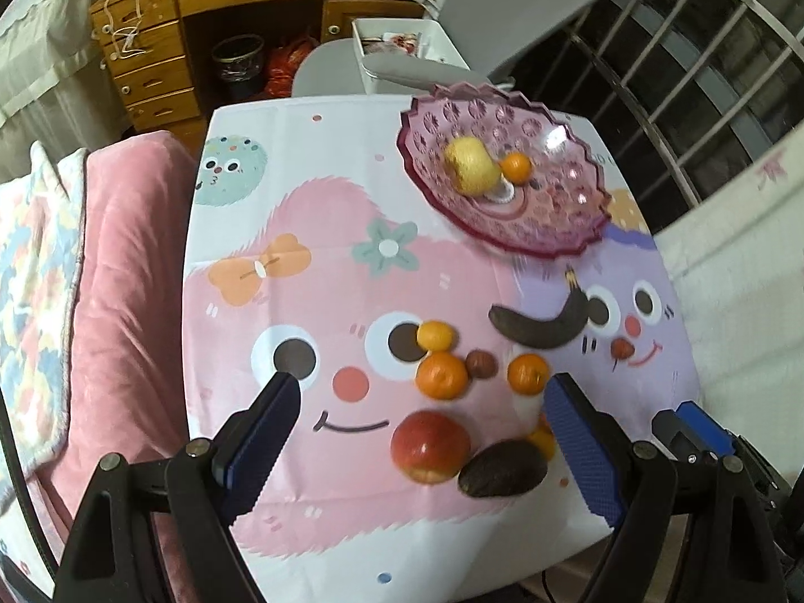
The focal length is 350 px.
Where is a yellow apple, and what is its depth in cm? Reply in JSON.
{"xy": [472, 165], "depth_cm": 36.6}
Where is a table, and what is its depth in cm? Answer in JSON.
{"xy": [240, 196], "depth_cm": 35.8}
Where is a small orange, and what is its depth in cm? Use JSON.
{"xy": [516, 167], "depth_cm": 41.4}
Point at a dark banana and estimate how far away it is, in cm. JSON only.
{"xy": [547, 327], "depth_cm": 34.5}
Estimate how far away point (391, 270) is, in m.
0.362
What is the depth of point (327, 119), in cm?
42.7
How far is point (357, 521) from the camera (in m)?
0.262
